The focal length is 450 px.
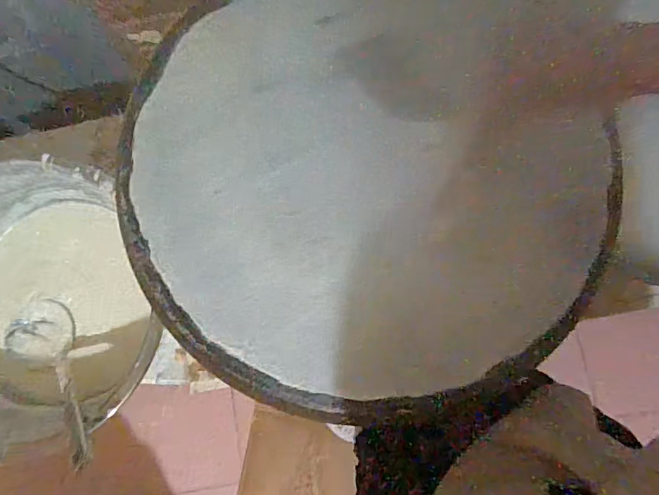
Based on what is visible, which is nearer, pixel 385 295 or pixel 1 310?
pixel 385 295

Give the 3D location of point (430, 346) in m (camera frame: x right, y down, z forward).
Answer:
(0.106, 0.103, 0.473)

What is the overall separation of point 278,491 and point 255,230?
3.385 feet

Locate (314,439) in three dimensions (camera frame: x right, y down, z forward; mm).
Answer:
(-40, 524, 1262)

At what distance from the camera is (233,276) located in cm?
47.6

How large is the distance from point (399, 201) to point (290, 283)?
14.5cm

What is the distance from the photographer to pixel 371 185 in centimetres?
47.8

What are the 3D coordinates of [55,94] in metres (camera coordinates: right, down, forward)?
(-0.458, -0.258, 0.751)

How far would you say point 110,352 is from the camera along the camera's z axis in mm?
717

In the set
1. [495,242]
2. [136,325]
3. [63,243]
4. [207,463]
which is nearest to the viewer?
[495,242]

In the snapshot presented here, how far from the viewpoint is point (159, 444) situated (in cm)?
130.9

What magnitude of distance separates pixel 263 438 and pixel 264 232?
97.6cm

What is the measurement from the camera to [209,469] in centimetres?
129.3

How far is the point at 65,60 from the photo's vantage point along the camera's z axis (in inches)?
29.10

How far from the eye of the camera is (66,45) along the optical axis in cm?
72.6

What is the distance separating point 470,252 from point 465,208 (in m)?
0.047

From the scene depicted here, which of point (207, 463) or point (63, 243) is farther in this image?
point (207, 463)

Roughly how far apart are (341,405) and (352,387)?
2.0 cm

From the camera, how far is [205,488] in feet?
4.220

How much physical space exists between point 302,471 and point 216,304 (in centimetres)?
96.1

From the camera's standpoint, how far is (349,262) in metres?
0.475

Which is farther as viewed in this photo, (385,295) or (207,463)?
(207,463)

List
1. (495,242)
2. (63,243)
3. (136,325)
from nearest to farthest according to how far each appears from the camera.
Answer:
(495,242) → (136,325) → (63,243)
